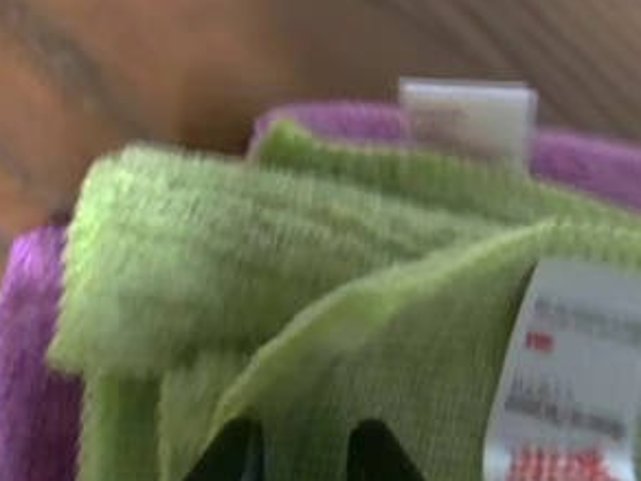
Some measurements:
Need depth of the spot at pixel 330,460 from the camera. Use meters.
Maybe 0.113 meters.
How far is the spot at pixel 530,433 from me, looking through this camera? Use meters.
The depth is 0.128 meters.
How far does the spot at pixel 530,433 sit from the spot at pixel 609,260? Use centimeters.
The distance is about 3.5 centimeters.
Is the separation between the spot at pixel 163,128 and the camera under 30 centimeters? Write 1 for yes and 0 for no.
1
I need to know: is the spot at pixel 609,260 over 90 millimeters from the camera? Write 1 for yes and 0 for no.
1
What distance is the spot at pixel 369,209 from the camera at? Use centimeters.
Estimated at 12.7 centimeters.
